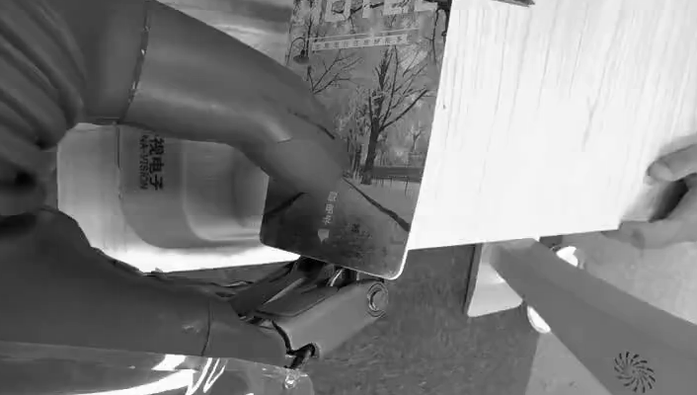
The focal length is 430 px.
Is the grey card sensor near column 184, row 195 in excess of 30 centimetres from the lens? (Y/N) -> N
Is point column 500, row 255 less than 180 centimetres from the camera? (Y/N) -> Y
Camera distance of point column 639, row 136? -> approximately 34.0 centimetres
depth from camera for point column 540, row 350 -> approximately 178.6 centimetres
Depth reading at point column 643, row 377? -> approximately 101.7 centimetres
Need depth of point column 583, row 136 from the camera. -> approximately 30.3 centimetres
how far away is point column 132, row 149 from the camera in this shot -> approximately 14.1 centimetres
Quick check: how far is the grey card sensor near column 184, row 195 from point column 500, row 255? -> approximately 136.6 centimetres
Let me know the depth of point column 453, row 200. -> approximately 25.5 centimetres
